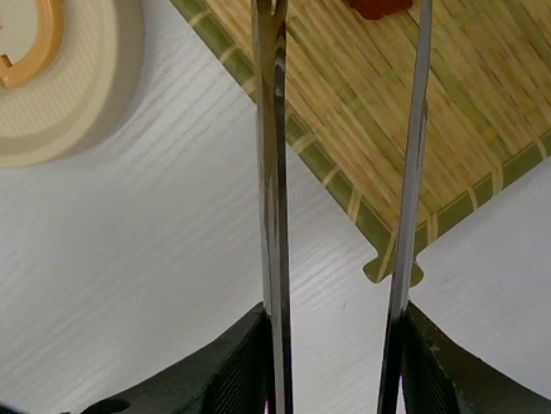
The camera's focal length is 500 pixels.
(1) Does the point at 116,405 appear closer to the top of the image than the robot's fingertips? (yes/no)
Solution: No.
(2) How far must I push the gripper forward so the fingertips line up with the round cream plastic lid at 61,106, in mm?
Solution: That'd be 88 mm.
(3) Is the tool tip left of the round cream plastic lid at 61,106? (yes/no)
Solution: no
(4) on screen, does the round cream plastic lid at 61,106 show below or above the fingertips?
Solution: In the picture, the round cream plastic lid at 61,106 is above the fingertips.
